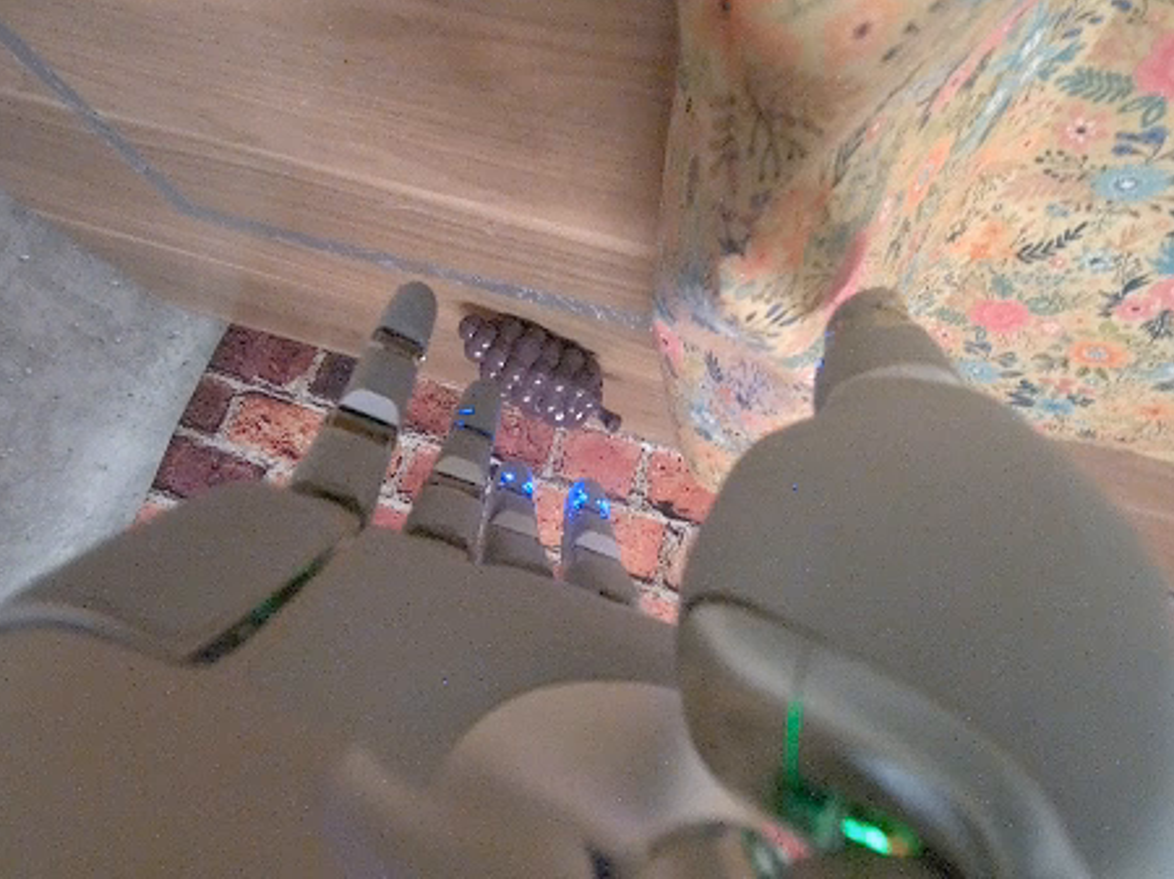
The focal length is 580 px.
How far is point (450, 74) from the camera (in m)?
0.235
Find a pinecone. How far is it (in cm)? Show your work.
Position in the image: (541, 369)
Edge pixels: (461, 334), (601, 404)
Apparent size = √((601 - 461)² + (404 - 334)²) = 157 px
True size ≈ 11.5 cm
Distance = focal length · true size / apparent size = 580 · 11.5 / 157 = 42.5 cm
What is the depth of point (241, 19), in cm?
24.1
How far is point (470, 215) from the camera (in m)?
0.326
